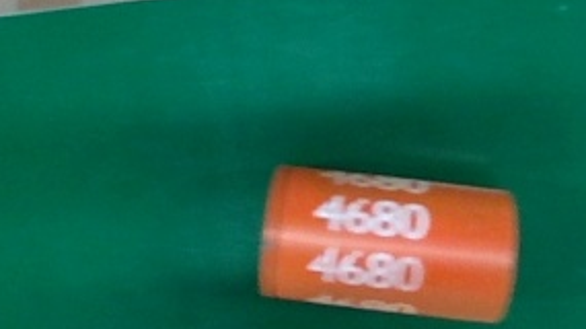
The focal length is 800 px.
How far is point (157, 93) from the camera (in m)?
0.285
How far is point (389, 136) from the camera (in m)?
0.285
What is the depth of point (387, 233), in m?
0.249
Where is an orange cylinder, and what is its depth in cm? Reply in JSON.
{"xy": [391, 245], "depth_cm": 24.8}
